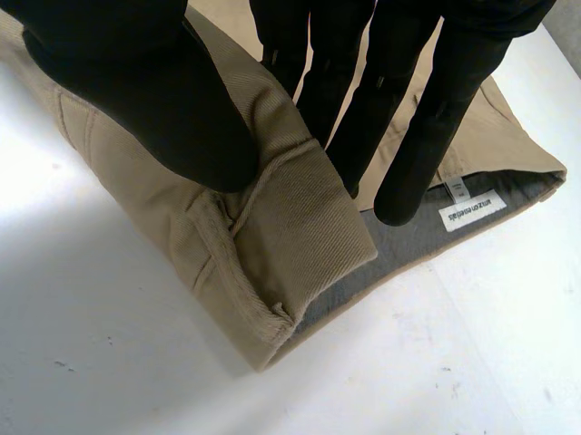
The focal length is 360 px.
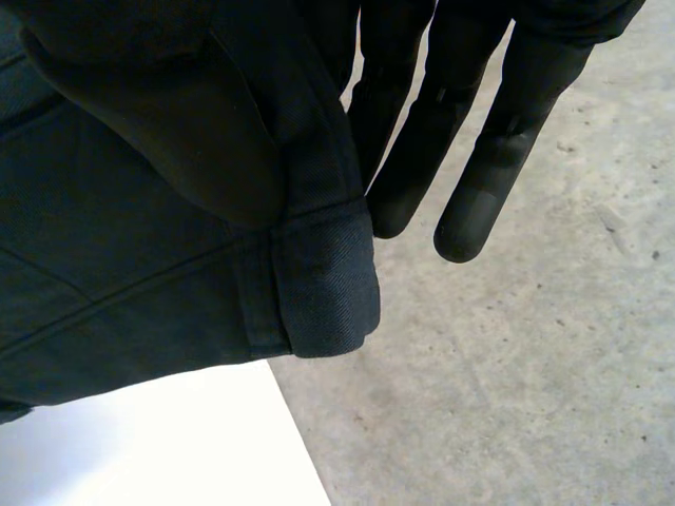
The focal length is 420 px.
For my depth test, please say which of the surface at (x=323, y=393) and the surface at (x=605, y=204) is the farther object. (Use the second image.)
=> the surface at (x=323, y=393)
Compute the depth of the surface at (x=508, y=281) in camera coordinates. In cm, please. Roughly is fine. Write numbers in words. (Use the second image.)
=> sixty-one centimetres
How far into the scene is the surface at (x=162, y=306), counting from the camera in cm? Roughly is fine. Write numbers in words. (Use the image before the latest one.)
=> fifteen centimetres
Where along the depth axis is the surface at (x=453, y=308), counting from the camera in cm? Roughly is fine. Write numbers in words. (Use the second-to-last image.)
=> twenty-three centimetres
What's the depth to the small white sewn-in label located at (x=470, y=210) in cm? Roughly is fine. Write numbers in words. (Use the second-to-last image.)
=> twenty-seven centimetres
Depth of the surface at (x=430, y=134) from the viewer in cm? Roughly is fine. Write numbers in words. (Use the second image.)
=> thirteen centimetres
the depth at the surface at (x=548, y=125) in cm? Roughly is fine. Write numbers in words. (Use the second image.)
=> sixty centimetres
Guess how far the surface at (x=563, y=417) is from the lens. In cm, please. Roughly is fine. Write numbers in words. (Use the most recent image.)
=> fifty-eight centimetres
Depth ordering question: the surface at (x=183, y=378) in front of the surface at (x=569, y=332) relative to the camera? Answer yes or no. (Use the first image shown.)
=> yes
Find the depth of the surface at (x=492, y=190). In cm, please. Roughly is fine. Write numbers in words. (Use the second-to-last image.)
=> twenty-eight centimetres
